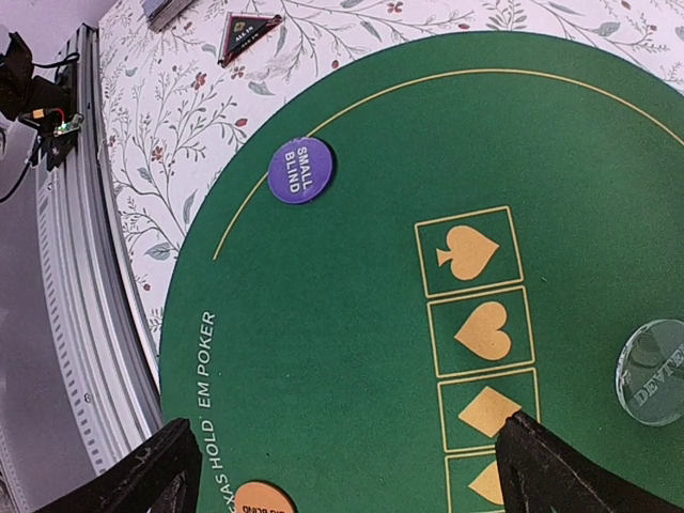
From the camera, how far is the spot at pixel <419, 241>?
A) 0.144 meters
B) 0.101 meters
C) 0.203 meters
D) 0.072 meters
C)
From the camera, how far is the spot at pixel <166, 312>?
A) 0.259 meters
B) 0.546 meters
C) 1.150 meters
A)
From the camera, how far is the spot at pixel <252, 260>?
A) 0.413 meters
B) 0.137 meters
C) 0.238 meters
C)
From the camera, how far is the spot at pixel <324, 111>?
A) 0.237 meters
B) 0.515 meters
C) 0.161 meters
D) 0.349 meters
A)
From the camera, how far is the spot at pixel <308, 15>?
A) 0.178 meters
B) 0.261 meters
B)
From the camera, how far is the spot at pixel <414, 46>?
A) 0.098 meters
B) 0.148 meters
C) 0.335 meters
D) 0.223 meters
D)
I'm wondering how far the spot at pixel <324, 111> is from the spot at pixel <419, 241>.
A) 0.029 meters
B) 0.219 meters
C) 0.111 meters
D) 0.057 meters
C)
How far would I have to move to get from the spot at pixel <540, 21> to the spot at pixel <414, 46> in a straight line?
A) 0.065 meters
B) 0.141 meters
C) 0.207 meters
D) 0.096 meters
D)
